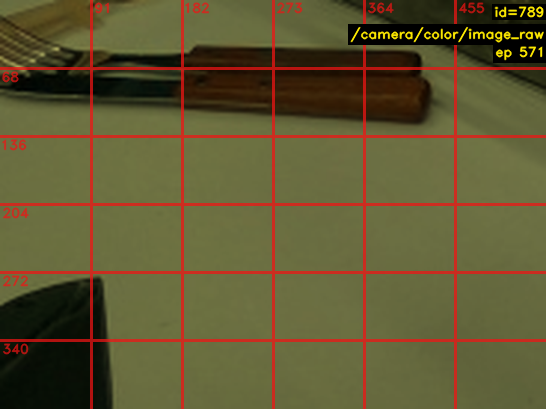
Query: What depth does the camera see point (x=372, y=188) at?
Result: 20.9 cm.
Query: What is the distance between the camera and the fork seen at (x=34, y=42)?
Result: 31.8 cm.
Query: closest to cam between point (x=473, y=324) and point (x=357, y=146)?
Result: Point (x=473, y=324).
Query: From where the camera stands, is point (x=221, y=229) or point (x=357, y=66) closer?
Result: Point (x=221, y=229).
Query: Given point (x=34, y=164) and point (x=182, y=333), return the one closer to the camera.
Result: Point (x=182, y=333).
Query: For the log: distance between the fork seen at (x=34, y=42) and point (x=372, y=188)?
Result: 19.1 cm.
